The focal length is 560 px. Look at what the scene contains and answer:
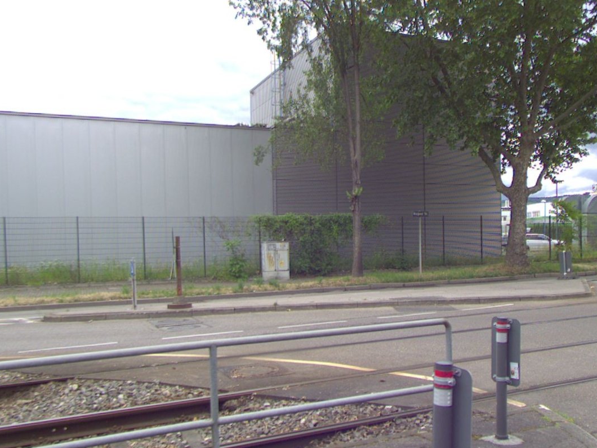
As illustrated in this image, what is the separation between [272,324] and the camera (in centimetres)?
1071

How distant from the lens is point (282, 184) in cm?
2827

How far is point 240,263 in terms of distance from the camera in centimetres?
2397

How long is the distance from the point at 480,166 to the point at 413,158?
477 centimetres

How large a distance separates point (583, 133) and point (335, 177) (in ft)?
45.0

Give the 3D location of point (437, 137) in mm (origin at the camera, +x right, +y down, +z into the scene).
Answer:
(6589, -3921, 26590)

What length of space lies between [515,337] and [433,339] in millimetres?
1248

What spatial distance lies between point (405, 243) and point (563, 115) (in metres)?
10.2

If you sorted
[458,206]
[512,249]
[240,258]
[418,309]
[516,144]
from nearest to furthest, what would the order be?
[418,309]
[240,258]
[512,249]
[516,144]
[458,206]

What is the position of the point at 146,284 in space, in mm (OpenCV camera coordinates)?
(-5882, 2261, 21729)

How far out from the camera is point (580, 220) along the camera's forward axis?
106ft

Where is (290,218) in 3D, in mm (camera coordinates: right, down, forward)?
(-322, -200, 24891)

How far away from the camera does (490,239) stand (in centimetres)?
3343

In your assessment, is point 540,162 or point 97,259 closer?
point 97,259

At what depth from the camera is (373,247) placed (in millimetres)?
26911

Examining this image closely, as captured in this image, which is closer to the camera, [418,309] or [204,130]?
[418,309]

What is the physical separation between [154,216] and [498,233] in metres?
20.2

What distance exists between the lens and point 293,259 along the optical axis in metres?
25.2

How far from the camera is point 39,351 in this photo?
28.1 feet

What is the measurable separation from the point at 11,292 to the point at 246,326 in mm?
10815

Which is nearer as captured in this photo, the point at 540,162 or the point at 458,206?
the point at 540,162

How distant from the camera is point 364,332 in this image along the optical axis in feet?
30.7

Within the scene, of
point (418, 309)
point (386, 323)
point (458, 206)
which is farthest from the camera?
point (458, 206)
